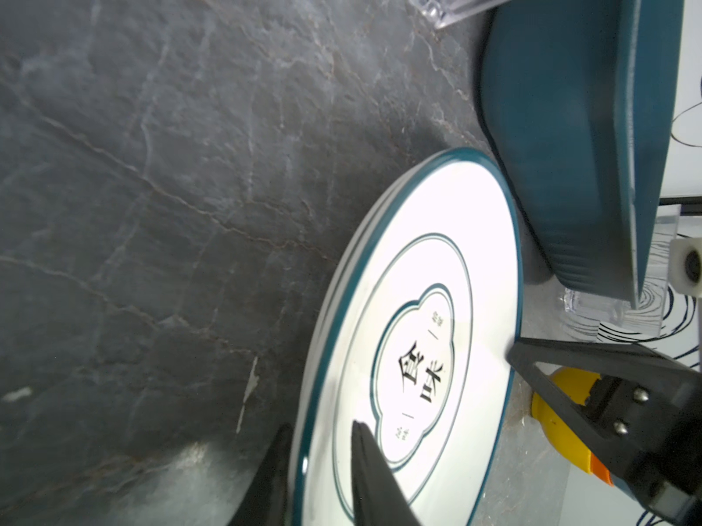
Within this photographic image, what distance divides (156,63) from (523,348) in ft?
0.786

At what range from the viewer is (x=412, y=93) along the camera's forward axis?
0.500 feet

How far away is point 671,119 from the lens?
0.385 meters

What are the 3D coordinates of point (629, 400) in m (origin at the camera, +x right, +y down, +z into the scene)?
(0.158, 0.074, 0.181)

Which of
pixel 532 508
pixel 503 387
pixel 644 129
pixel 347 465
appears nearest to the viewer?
pixel 347 465

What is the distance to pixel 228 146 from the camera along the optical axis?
3.55 inches

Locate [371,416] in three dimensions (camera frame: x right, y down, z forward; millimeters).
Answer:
(9, 63, 129)

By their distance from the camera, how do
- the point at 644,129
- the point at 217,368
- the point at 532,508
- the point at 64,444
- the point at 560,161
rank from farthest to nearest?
the point at 532,508
the point at 644,129
the point at 560,161
the point at 217,368
the point at 64,444

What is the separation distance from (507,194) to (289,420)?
0.160 meters

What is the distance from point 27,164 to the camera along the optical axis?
0.194 feet

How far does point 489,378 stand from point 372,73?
7.57 inches

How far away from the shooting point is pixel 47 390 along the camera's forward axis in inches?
2.53

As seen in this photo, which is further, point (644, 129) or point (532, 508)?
point (532, 508)

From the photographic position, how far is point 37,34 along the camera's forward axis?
59 mm

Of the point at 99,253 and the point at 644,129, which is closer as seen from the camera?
the point at 99,253

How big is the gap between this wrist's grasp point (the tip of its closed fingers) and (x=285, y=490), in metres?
0.026

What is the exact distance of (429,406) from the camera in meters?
0.167

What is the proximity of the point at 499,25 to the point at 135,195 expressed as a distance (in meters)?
0.210

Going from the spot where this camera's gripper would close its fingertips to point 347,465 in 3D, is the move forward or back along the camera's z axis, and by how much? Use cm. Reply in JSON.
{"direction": "forward", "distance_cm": 2.5}

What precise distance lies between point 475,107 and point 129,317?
0.711 feet

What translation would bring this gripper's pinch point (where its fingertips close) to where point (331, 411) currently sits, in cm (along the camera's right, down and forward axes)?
(0.2, -0.2, 1.1)

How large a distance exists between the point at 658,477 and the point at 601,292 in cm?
20.3

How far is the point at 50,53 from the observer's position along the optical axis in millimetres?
60

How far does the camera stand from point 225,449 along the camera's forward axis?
0.321ft

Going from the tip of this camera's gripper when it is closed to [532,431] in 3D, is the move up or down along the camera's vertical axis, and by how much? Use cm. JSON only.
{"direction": "down", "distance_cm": 14.7}

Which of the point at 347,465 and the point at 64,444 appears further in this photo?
the point at 347,465

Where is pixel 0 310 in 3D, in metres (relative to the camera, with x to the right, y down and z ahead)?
(-0.078, 0.010, 0.058)
